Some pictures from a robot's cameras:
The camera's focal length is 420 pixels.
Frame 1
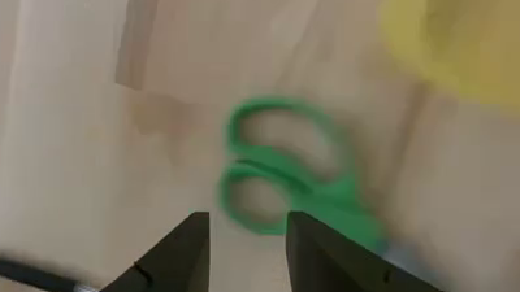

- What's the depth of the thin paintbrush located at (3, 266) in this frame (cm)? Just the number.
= 18.7
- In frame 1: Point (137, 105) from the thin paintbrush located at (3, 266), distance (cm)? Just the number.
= 10.5
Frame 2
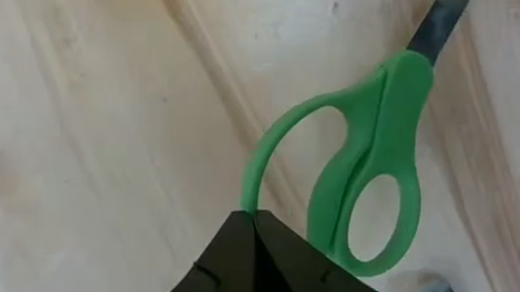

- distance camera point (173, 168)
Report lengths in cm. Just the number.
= 15.1
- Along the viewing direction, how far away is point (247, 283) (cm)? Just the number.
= 6.8
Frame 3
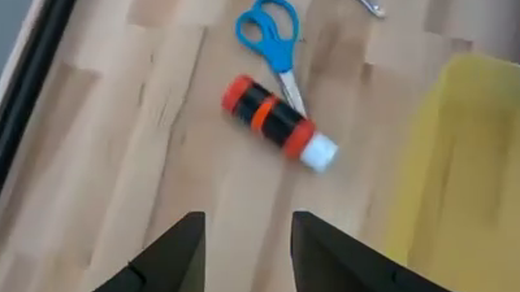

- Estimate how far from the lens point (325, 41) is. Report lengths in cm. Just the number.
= 38.8
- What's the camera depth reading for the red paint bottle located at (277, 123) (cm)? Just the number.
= 33.6
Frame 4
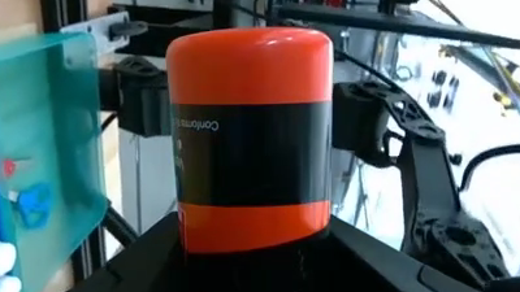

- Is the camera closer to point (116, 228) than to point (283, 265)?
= No.
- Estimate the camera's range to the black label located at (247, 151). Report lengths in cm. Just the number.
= 7.7
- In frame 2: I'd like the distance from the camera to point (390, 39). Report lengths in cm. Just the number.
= 14.9
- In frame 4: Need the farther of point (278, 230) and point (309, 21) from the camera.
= point (309, 21)
